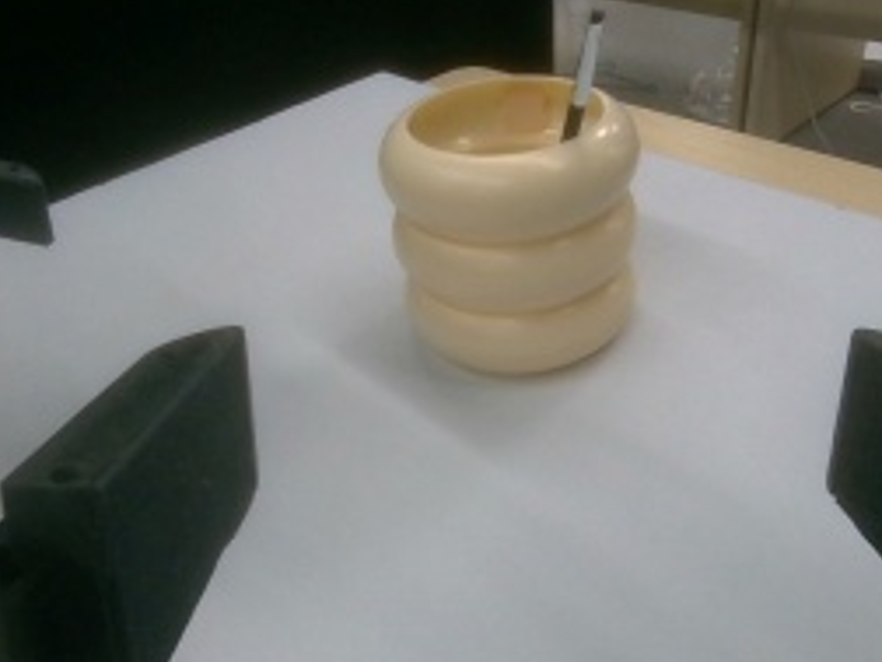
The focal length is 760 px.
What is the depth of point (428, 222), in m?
0.29
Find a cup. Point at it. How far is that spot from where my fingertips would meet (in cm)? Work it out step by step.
Where the fingertips would meet: at (531, 359), depth ≈ 11.2 cm
Cup: at (512, 222), depth ≈ 27.2 cm
Ahead = object depth − fingertip depth = 27.2 − 11.2 = 16.0 cm
Right of the fingertips ≈ 0.6 cm
Down from the fingertips ≈ -3.9 cm
Total distance = √(ahead² + right² + down²) = √(16.0² + 0.6² + (-3.9)²) = 16.5 cm
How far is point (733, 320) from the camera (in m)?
0.34
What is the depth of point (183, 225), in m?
0.46
